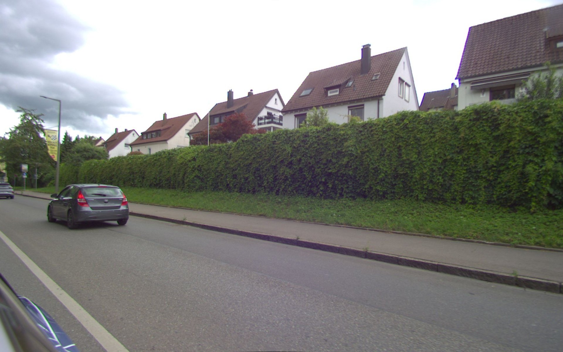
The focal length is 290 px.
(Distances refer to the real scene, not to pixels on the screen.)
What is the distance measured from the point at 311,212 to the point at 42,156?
2419 inches

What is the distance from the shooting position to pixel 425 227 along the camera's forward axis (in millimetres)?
8098

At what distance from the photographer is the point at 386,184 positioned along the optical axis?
1058cm

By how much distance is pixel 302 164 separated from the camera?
1303 cm

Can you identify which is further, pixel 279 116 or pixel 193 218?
pixel 279 116

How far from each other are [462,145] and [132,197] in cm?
1081

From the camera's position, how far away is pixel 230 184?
16.4 meters

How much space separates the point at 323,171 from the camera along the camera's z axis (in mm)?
12273

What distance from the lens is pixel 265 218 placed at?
37.7ft

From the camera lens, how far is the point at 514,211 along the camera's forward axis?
8139mm

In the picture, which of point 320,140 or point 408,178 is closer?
point 408,178

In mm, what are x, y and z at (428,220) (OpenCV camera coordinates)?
(4344, 1261, 8416)

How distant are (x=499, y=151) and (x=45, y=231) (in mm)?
13480

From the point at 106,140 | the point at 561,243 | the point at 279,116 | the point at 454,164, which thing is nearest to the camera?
the point at 561,243

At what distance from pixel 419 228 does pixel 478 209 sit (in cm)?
197

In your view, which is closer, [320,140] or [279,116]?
[320,140]

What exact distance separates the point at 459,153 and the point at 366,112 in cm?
1466

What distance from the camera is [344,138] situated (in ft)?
38.3

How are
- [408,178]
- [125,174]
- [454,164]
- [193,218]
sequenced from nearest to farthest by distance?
[454,164] < [408,178] < [193,218] < [125,174]

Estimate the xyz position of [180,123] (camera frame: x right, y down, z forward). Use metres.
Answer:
(-15.50, -7.97, 46.79)

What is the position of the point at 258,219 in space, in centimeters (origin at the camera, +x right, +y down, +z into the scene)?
(-73, 166, 1129)

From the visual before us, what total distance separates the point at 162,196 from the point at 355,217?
14.1 meters

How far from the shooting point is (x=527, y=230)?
6926mm
